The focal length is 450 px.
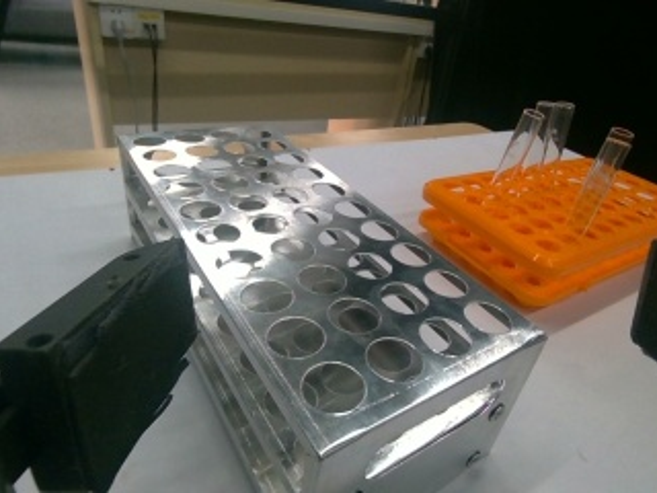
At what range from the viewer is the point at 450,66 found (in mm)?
1506

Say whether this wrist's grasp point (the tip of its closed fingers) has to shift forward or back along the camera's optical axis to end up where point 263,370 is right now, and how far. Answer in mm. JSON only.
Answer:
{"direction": "forward", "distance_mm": 23}

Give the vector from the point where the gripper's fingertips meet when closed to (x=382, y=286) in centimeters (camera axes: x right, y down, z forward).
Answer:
(0.2, 0.9, 6.1)

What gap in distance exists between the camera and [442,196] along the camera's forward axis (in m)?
0.324

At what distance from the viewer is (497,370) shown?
151mm

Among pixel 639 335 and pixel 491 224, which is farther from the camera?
pixel 491 224

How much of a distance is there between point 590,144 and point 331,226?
1302 millimetres

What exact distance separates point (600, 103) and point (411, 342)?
134.1cm

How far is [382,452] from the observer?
141 mm

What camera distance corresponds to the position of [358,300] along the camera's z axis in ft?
0.536

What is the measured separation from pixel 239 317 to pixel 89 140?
2.516 metres

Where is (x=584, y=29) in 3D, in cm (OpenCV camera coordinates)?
(72.0, -61.1, 119.0)

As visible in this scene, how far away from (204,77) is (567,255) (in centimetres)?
156.8

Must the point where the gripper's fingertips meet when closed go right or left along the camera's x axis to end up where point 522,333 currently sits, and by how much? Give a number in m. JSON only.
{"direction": "right", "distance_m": 0.053}

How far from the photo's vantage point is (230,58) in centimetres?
160.0

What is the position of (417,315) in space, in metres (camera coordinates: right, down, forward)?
(0.033, 0.025, 0.160)

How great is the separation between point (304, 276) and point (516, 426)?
132 mm

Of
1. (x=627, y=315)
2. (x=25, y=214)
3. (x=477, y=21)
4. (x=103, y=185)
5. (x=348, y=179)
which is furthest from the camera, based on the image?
(x=477, y=21)

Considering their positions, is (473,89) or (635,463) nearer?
(635,463)

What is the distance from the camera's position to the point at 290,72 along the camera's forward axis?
1.729 meters

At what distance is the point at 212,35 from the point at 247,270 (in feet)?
5.173

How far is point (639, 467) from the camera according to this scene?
19.7 cm

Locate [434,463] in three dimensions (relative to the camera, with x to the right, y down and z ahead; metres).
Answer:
(0.039, 0.080, 0.160)

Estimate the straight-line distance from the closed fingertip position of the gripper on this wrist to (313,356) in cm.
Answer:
4.5

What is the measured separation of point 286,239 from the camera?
194mm

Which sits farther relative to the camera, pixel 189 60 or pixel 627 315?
pixel 189 60

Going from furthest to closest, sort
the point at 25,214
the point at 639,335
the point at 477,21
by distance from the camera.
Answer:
the point at 477,21 → the point at 25,214 → the point at 639,335
